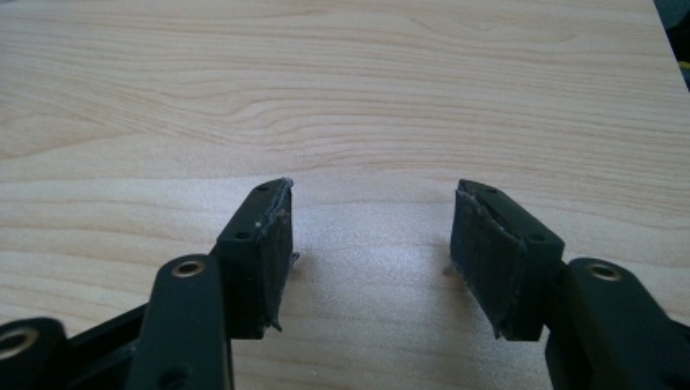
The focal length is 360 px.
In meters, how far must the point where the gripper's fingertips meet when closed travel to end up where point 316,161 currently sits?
0.034

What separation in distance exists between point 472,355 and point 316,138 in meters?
0.091

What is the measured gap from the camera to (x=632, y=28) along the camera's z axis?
0.545 feet

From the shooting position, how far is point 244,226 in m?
0.074

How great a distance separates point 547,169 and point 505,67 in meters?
0.055

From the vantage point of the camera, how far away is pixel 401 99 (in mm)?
148

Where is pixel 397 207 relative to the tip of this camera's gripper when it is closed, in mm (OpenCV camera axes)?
(9, -2, 9)

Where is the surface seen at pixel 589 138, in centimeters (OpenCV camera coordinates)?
(9.3, -2.1, 13.3)

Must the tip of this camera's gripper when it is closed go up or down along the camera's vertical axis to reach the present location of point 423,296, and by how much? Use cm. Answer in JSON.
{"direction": "down", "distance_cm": 2.4}

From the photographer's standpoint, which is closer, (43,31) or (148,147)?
(148,147)

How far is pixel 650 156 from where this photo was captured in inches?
5.03

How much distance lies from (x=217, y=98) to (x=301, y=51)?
46mm

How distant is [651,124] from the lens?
136 millimetres

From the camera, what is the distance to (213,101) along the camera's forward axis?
5.97 inches

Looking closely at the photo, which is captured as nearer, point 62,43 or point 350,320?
point 350,320

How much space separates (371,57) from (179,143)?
0.092 m

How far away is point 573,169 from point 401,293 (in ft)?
0.258

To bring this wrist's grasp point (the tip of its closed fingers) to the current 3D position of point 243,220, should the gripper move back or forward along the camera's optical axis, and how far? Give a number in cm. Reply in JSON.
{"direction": "back", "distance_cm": 3.6}

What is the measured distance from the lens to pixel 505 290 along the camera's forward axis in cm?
7.2

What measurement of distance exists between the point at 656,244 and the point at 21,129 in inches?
9.50

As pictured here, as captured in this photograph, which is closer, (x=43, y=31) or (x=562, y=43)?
(x=562, y=43)

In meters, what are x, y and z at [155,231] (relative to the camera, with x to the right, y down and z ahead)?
(-0.064, 0.013, 0.120)

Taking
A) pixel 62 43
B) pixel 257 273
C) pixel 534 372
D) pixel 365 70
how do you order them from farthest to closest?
pixel 62 43, pixel 365 70, pixel 534 372, pixel 257 273

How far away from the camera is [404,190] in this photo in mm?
124

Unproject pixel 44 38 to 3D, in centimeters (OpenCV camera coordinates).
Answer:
(-15.5, -8.1, 18.2)

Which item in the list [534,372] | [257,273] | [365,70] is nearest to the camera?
[257,273]

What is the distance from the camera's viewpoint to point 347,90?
0.152 meters
